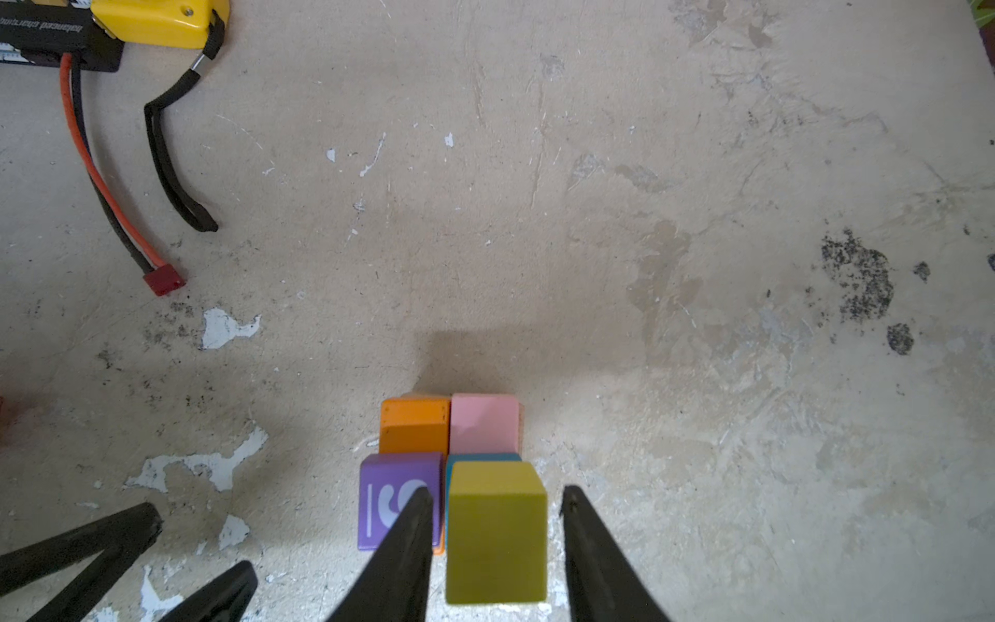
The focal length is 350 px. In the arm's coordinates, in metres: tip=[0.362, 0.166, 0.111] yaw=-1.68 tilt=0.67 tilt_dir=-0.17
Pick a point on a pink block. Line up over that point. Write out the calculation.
Pink block: at (485, 418)
Going straight down, the gripper lands at: (490, 497)
Offset right in the image ≈ 0.000 m
Offset up in the image ≈ 0.018 m
Image right, in the arm's axes = (cos(yaw), sin(yaw)) = (cos(-1.68), sin(-1.68)) = (-0.109, -0.994)
Image up, in the arm's axes = (-sin(yaw), cos(yaw)) = (0.994, -0.109)
Move = offset right * image right + offset up * image up = 0.000 * (-0.109, -0.994) + 0.018 * (0.994, -0.109) = (0.018, -0.002) m
Target = tip + move = (0.362, 0.166) + (0.018, -0.002) = (0.380, 0.164) m
Distance to move = sqrt(0.018^2 + (-0.002)^2) = 0.018 m
Lined up before the move (within 0.02 m)? 0.018 < 0.02, so yes
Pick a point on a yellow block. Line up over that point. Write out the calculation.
Yellow block: at (495, 564)
Going straight down, the gripper lands at: (490, 497)
Offset right in the image ≈ 0.002 m
Offset up in the image ≈ -0.017 m
Image right, in the arm's axes = (cos(yaw), sin(yaw)) = (cos(-1.68), sin(-1.68)) = (-0.109, -0.994)
Image up, in the arm's axes = (-sin(yaw), cos(yaw)) = (0.994, -0.109)
Move = offset right * image right + offset up * image up = 0.002 * (-0.109, -0.994) + (-0.017) * (0.994, -0.109) = (-0.017, 0.000) m
Target = tip + move = (0.362, 0.166) + (-0.017, 0.000) = (0.345, 0.166) m
Distance to move = sqrt((-0.017)^2 + 0.000^2) = 0.017 m
Lined up before the move (within 0.02 m)? 0.017 < 0.02, so yes
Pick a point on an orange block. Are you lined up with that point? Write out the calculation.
Orange block: at (412, 415)
Going straight down, the gripper lands at: (490, 497)
Offset right in the image ≈ -0.031 m
Offset up in the image ≈ 0.019 m
Image right, in the arm's axes = (cos(yaw), sin(yaw)) = (cos(-1.68), sin(-1.68)) = (-0.109, -0.994)
Image up, in the arm's axes = (-sin(yaw), cos(yaw)) = (0.994, -0.109)
Move = offset right * image right + offset up * image up = -0.031 * (-0.109, -0.994) + 0.019 * (0.994, -0.109) = (0.022, 0.029) m
Target = tip + move = (0.362, 0.166) + (0.022, 0.029) = (0.384, 0.195) m
Distance to move = sqrt(0.022^2 + 0.029^2) = 0.036 m
Lined up (within 0.02 m)? 0.036 >= 0.02, so no
